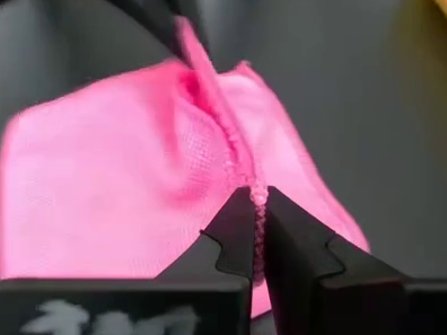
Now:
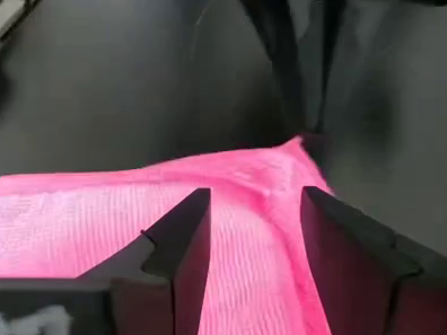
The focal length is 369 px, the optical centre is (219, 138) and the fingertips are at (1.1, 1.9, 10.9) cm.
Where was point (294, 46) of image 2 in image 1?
[142, 11]
